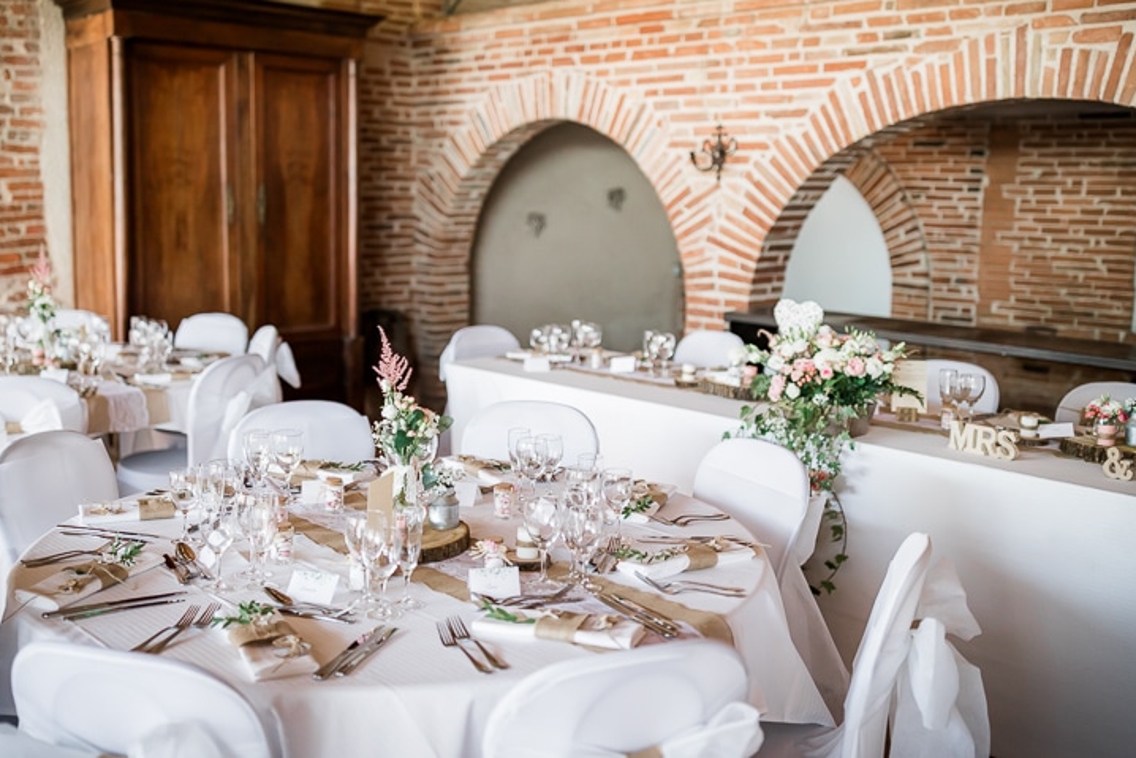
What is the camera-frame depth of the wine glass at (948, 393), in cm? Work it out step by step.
Edge pixels: (948, 368), (945, 409)
Real size across the view ≈ 15.4 cm
Apparent size = sqrt((948 - 945)^2 + (409 - 368)^2) = 41 px
Focal length ≈ 1130 px
Distance from the camera = focal length * real size / apparent size = 1130 * 15.4 / 41 = 424.4 cm
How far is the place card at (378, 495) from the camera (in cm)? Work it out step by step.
Edge pixels: (391, 471), (389, 520)
Real size across the view ≈ 11.7 cm
Apparent size = sqrt((391 - 389)^2 + (520 - 471)^2) = 49 px
Distance from the camera = focal length * real size / apparent size = 1130 * 11.7 / 49 = 269.8 cm
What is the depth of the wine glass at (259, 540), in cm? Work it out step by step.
Edge pixels: (259, 488), (259, 585)
Real size across the view ≈ 22.4 cm
Apparent size = 585 - 488 = 97 px
Distance from the camera = focal length * real size / apparent size = 1130 * 22.4 / 97 = 260.9 cm
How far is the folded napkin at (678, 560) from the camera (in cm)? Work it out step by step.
Edge pixels: (621, 574), (755, 551)
Real size across the view ≈ 34.2 cm
Apparent size = sqrt((755 - 621)^2 + (574 - 551)^2) = 136 px
Distance from the camera = focal length * real size / apparent size = 1130 * 34.2 / 136 = 284.2 cm
